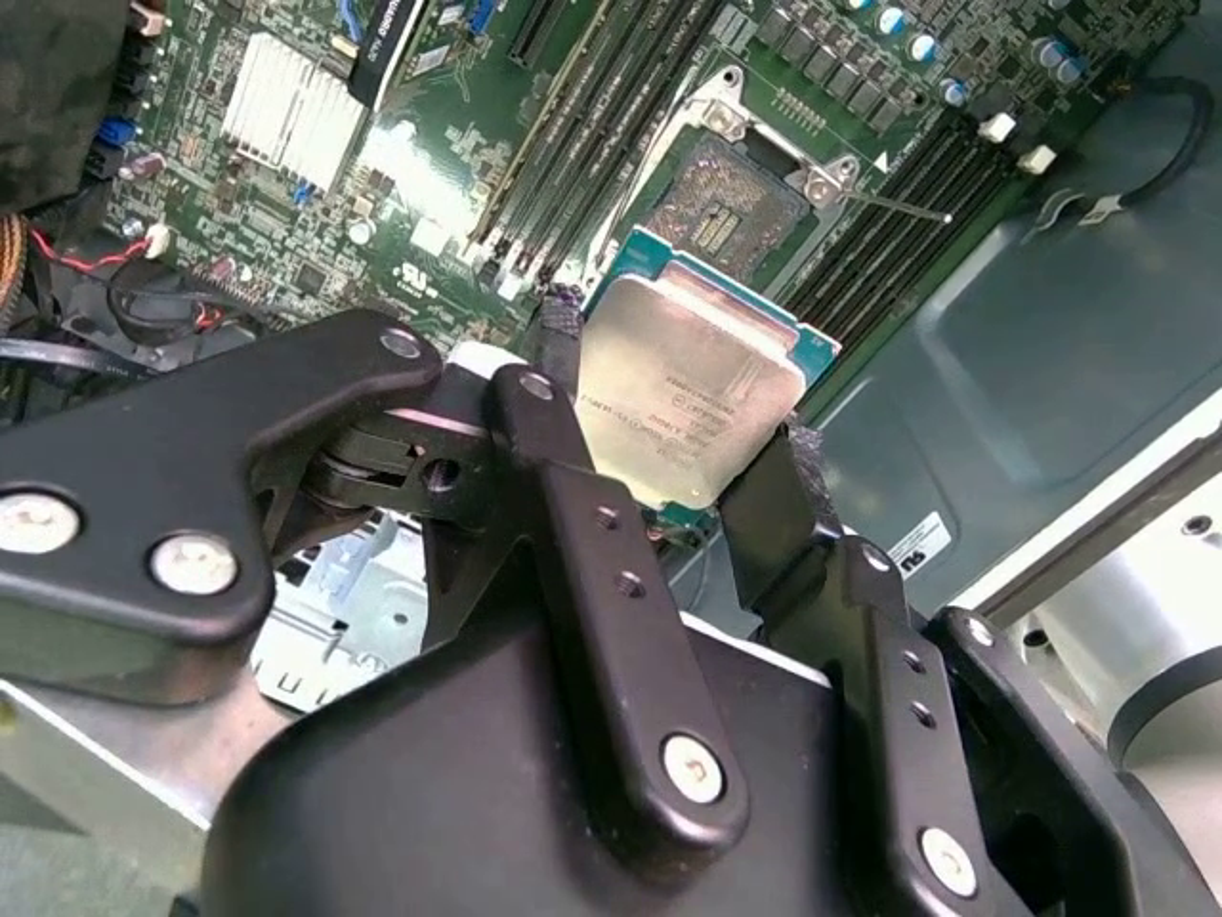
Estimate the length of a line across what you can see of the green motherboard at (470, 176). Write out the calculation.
Actual span ~ 35.8 cm
Opposite edges: (128, 176), (1037, 176)
Apparent span = 1037 - 128 = 909 px
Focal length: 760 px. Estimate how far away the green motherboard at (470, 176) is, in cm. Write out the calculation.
Depth = focal length * actual span / apparent span = 760 * 35.8 / 909 = 29.9 cm
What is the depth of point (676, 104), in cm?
27.8
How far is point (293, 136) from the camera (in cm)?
28.5
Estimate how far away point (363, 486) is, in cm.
10.0
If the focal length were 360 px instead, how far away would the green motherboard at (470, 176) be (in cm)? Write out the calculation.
Depth = focal length * actual span / apparent span = 360 * 35.8 / 909 = 14.2 cm
